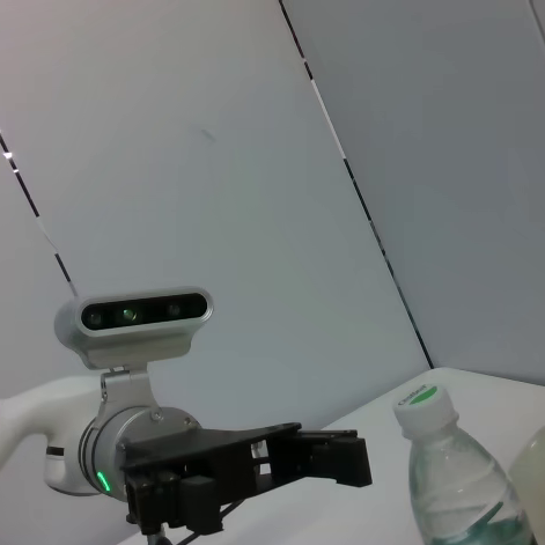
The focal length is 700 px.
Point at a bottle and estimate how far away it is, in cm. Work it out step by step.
Location: (459, 485)
Edge pixels: (410, 496), (498, 463)
Size in pixels = √((498 − 410)² + (496 − 463)²) = 94 px
Physical size ≈ 5.2 cm
Depth = focal length × physical size ÷ size in pixels = 700 × 5.2 ÷ 94 = 38.7 cm
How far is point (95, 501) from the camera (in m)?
0.851
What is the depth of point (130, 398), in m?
0.488
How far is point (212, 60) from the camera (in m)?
0.872
